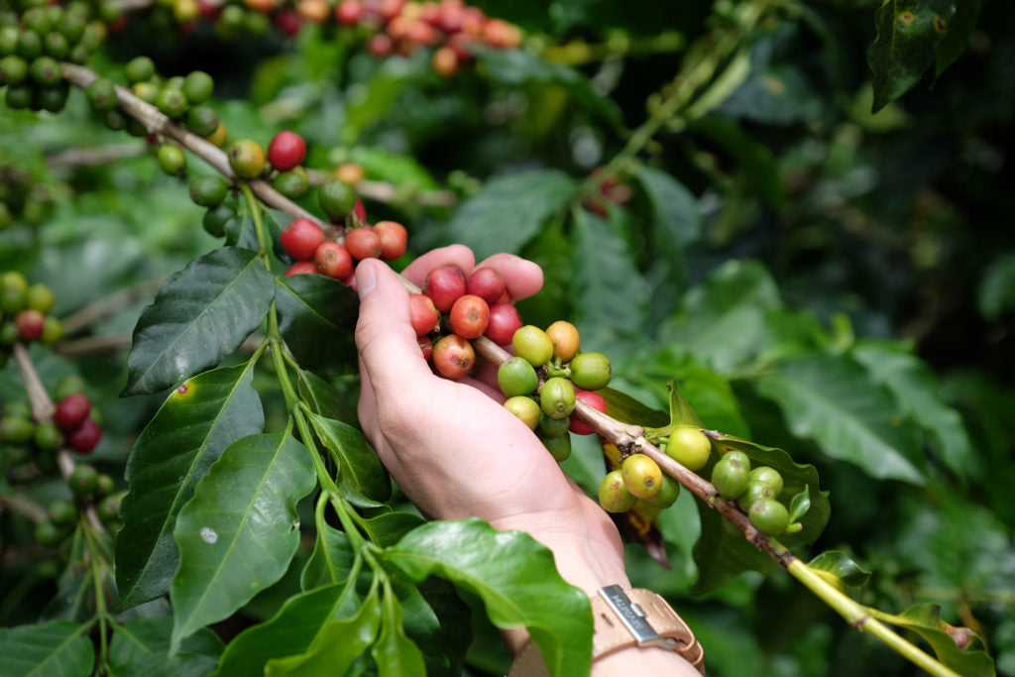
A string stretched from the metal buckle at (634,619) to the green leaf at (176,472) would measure seventeen centimetres.
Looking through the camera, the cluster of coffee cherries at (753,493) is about twenty-nine centimetres away.
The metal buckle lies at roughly thirty-two centimetres from the camera.
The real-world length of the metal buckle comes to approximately three centimetres.
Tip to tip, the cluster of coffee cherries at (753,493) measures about three centimetres.
